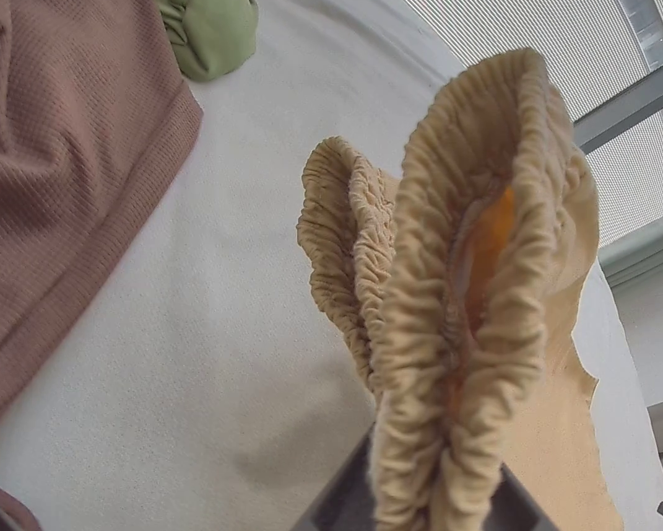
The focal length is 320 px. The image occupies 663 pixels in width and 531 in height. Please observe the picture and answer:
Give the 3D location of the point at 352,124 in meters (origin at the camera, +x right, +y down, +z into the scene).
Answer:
(0.015, -0.128, 0.278)

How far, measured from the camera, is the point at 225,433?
0.421 ft

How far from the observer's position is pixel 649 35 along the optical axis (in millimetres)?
658

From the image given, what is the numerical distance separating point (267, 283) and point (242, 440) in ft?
0.250

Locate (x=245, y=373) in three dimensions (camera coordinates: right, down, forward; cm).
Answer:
(-4.0, 4.8, 14.5)

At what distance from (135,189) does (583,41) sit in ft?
4.714

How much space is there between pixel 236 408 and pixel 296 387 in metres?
0.031

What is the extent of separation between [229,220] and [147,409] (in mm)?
98

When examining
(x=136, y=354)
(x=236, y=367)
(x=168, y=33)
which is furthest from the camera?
(x=168, y=33)

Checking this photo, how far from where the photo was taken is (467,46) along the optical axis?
943 millimetres

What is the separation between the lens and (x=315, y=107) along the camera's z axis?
255mm

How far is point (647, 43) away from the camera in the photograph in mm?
681

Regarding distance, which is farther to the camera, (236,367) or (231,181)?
(231,181)

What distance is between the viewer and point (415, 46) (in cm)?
55.0

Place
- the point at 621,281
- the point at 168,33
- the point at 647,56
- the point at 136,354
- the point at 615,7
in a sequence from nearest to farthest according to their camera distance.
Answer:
the point at 136,354 → the point at 168,33 → the point at 615,7 → the point at 647,56 → the point at 621,281

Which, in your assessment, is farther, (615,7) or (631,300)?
(631,300)

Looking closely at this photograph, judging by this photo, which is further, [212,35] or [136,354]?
[212,35]

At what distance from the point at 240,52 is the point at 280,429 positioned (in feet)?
0.747

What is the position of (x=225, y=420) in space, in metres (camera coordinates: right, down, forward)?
(-0.047, 0.064, 0.131)

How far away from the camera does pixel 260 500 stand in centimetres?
12.2

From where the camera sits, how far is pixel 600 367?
44.4cm

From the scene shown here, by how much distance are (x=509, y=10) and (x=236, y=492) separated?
52.96 inches

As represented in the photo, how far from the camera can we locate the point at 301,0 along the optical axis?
12.49 inches
